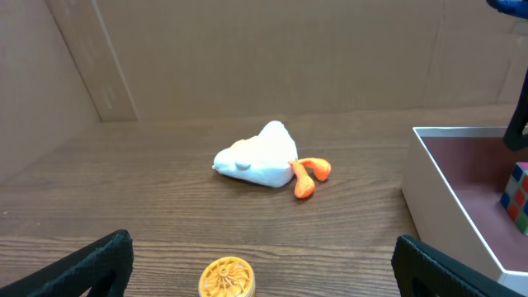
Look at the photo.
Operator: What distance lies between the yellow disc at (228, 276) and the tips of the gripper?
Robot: 6.9 inches.
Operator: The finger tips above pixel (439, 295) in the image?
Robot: Yes.
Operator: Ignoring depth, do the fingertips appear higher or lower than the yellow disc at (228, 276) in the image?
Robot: Higher.
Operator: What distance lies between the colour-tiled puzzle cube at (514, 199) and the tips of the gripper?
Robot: 13.4 inches.
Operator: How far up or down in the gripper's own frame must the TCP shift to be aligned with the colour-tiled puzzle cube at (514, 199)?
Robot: Down 4.2 inches.
